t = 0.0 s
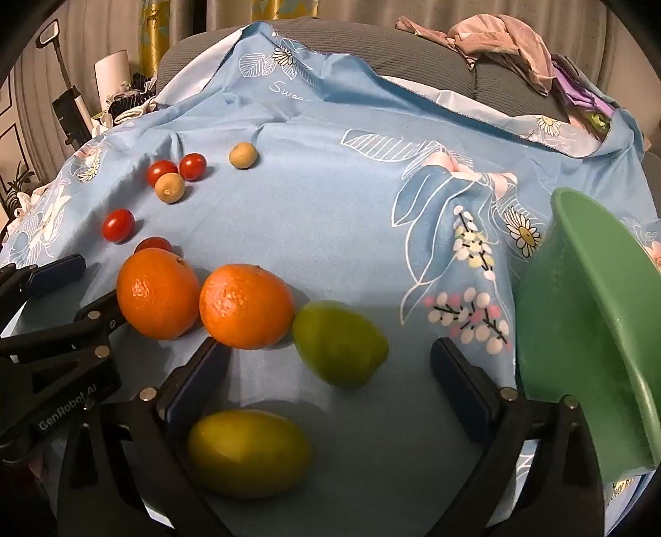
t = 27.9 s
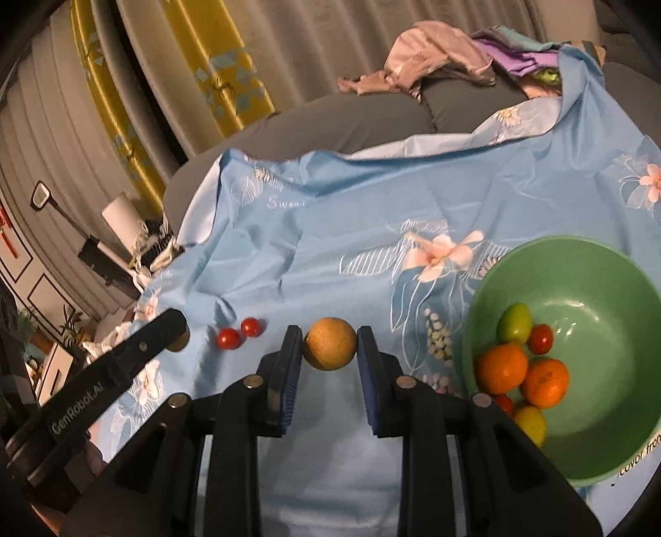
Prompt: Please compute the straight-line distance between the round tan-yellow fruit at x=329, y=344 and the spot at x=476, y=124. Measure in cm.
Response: 55.3

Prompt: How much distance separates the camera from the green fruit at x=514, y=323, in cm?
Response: 17.6

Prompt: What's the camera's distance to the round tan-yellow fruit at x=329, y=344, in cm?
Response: 10.9

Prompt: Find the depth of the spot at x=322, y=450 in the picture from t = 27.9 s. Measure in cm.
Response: 18.6

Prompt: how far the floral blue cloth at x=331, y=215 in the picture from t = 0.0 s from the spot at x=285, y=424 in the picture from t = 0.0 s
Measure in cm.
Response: 14.3

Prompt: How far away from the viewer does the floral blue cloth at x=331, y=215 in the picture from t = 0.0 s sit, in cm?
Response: 18.1

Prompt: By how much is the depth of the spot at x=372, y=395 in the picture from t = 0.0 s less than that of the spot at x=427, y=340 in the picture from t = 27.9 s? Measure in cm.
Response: 10.4

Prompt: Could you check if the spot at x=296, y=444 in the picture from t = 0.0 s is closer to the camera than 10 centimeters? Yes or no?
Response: Yes.

